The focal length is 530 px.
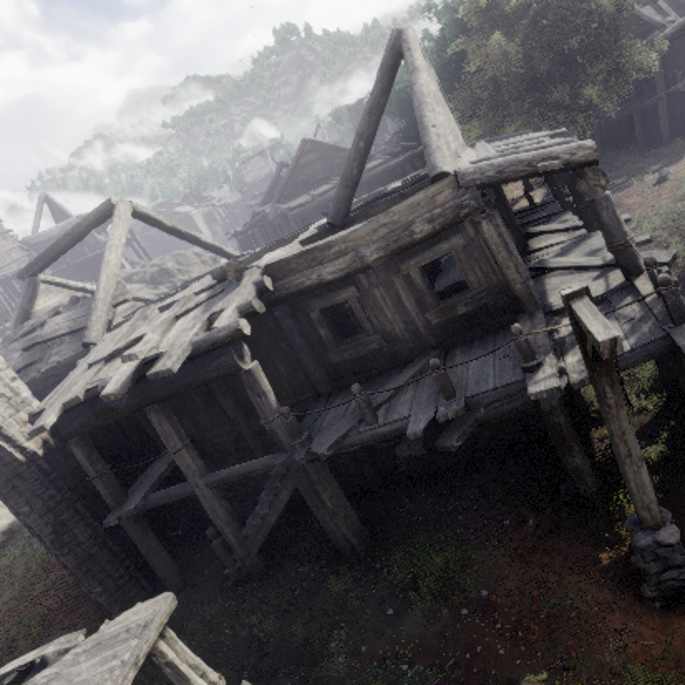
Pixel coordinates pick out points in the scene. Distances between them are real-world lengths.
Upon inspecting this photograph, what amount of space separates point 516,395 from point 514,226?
284 inches

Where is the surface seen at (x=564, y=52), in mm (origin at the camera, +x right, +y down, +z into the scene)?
(9445, -12108, 22418)

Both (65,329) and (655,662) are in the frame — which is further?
(65,329)

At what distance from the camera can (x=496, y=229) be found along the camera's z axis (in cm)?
985

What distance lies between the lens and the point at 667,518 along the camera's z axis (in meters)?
6.60

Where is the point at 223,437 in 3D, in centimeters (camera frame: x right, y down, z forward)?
(-286, 238, 1333)

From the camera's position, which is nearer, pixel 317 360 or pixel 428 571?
pixel 428 571

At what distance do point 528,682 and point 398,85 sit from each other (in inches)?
1961

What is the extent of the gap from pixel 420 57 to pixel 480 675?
1214 centimetres

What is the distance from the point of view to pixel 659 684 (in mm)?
5942

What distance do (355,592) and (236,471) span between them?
3.34m

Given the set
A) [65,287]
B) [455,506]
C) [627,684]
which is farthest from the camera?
[65,287]

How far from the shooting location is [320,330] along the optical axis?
1170cm

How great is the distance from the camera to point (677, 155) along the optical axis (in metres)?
27.1

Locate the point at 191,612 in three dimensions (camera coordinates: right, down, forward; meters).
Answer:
(-3.23, 5.92, 11.55)

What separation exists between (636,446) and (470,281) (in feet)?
16.4

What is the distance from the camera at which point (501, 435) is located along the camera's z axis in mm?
11373

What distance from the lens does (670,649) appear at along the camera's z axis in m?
6.17

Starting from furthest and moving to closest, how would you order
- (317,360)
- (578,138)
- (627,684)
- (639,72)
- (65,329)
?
(578,138) > (639,72) > (65,329) > (317,360) > (627,684)

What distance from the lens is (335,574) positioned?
34.7 ft

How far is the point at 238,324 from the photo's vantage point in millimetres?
9450

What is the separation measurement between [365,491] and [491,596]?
16.0 feet
